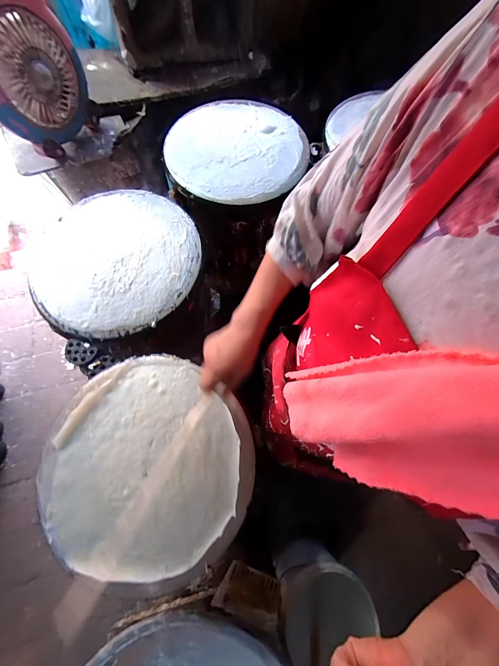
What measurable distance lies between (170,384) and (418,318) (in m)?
0.428

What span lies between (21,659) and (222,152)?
6.316 feet

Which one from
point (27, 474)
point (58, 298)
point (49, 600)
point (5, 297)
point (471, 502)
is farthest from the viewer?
point (5, 297)

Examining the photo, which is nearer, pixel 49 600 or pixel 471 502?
pixel 471 502

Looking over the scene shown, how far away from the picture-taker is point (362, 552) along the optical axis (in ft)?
3.338

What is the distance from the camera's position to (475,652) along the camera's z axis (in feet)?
0.755

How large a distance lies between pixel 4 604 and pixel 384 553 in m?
1.515

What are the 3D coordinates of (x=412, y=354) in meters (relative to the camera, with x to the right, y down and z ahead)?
(0.119, 0.016, 0.193)

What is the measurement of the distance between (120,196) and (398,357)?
70.9cm

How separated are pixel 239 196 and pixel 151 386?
0.490 m

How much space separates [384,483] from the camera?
0.781 ft

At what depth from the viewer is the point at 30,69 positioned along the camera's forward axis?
1.766 feet

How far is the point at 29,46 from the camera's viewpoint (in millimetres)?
530

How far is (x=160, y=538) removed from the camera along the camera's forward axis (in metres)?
0.428

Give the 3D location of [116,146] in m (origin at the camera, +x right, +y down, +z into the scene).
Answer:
(-0.366, -0.512, 0.726)

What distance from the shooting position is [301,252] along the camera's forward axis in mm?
379

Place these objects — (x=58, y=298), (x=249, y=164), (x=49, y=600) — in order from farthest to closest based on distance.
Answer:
(x=49, y=600) > (x=249, y=164) > (x=58, y=298)

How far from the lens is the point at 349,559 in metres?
1.011

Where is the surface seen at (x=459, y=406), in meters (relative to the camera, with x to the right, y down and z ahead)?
(0.120, 0.042, 0.150)

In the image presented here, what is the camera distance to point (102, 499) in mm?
442

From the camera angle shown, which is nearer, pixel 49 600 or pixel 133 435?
pixel 133 435

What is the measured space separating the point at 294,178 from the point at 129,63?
1.936 ft

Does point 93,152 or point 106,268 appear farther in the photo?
point 93,152
